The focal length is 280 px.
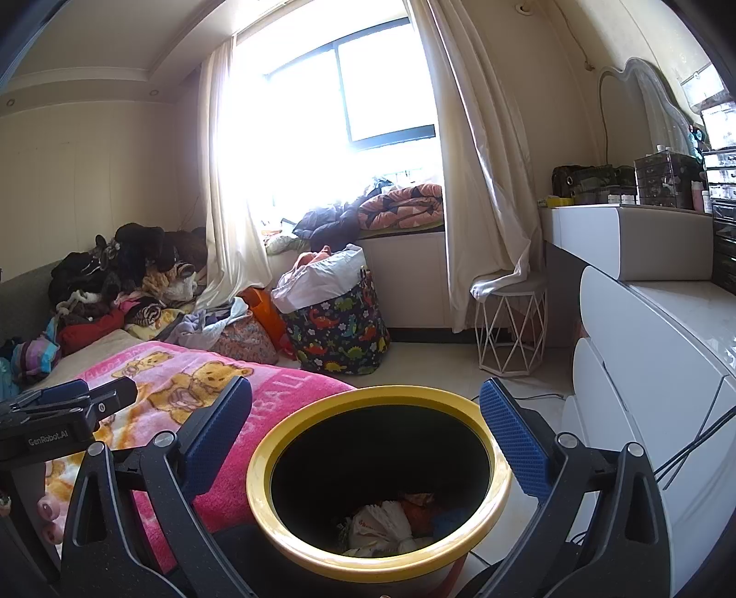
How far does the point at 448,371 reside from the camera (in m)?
1.32

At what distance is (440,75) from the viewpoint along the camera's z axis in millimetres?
1000

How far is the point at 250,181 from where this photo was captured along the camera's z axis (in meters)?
1.82

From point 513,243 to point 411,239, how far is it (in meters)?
0.58

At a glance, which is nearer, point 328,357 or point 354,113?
point 328,357

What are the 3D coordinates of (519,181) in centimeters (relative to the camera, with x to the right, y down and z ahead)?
(66.7, -52.7, 101.5)

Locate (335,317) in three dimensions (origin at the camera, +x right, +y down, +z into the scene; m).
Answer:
(-0.141, 0.069, 1.304)

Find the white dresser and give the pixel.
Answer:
(644, 350)

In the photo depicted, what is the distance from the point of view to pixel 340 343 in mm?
1347

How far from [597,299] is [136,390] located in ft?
2.52

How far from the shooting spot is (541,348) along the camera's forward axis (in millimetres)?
1145

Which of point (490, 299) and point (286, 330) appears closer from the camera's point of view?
point (490, 299)

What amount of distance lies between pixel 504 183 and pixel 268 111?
8.601 ft

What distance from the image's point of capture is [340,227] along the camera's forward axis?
1.58m

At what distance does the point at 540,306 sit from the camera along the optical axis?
109.5cm

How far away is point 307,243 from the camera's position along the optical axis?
180.0 cm

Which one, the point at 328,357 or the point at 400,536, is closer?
the point at 400,536

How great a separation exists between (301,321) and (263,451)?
111.0 centimetres
